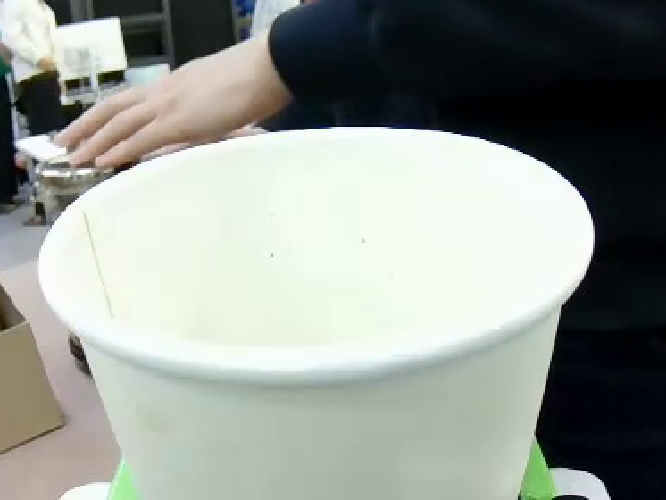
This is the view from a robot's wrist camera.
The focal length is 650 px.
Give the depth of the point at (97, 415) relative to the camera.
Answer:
approximately 47.8 centimeters
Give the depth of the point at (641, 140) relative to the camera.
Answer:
approximately 31.3 centimeters
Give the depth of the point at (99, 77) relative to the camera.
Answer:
approximately 492.7 centimeters
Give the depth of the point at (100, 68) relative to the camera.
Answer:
approximately 473.0 centimeters
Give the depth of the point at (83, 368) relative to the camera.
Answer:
approximately 54.9 centimeters
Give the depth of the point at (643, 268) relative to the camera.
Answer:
approximately 33.0 centimeters
